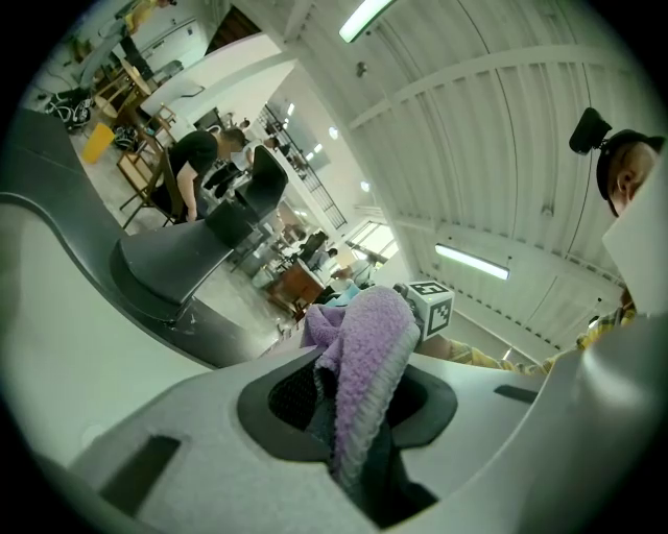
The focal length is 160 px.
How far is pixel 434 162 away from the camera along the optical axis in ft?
5.578

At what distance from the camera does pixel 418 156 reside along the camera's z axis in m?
1.846

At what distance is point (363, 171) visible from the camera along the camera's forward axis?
2622 millimetres

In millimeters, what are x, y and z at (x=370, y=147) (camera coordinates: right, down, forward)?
(532, -2073, 2341)

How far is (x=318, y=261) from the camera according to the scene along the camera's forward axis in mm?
2804

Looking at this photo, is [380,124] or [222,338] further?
[380,124]

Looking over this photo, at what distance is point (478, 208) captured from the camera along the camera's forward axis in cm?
163.4

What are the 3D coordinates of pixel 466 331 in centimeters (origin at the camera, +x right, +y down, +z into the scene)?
(281.6, 144.0, 281.8)

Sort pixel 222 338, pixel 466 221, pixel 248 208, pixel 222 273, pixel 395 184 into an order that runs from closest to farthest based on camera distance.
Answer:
pixel 248 208 → pixel 222 338 → pixel 222 273 → pixel 466 221 → pixel 395 184

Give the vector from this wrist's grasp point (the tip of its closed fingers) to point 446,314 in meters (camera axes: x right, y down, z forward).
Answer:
(0.160, 0.022, 0.105)

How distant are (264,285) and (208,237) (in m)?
2.425

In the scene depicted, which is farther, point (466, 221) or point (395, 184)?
point (395, 184)

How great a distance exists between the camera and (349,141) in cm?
224.8

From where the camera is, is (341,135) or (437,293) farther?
(341,135)

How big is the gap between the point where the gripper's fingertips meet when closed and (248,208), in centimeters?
14.4

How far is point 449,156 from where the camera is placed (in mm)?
1476

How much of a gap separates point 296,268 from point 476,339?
392.2cm

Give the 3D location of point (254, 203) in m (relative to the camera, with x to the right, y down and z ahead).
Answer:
(-0.081, -0.060, 0.134)

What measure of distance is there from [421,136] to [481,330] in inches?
151.72

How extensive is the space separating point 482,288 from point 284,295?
12.218ft

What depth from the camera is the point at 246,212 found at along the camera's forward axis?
132 mm

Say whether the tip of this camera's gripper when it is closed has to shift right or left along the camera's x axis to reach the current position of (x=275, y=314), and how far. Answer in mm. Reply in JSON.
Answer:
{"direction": "left", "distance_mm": 915}

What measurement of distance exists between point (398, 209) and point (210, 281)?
335.9cm

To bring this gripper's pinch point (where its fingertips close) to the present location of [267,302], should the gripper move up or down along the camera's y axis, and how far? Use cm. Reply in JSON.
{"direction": "down", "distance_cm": 48.1}

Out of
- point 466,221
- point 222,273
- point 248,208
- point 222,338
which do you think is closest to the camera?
point 248,208

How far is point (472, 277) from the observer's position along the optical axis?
2622 millimetres

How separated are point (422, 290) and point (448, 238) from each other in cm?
298.1
